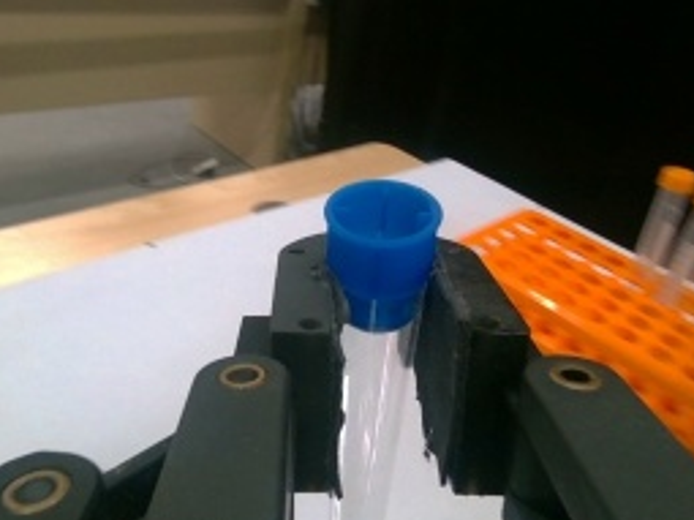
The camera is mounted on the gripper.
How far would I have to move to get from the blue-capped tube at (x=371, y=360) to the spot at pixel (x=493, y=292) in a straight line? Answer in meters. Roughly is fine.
0.03 meters
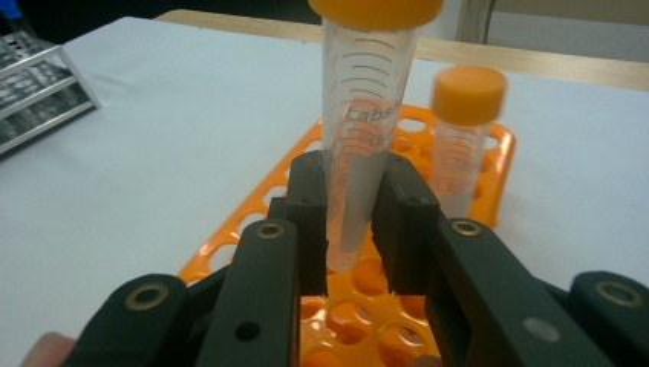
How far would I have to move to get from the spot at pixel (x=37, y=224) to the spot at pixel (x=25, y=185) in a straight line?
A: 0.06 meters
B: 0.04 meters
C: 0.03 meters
A: 0.06 meters
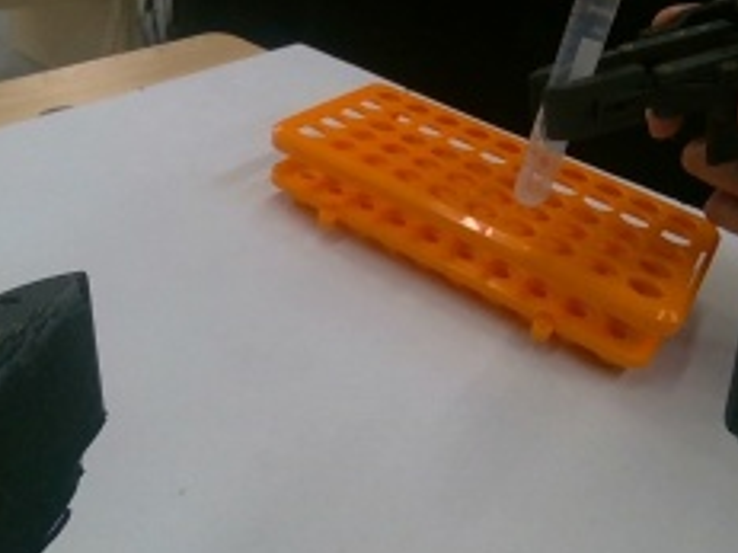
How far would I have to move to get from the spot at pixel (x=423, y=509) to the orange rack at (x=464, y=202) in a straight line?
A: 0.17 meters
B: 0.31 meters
A: 0.17 meters
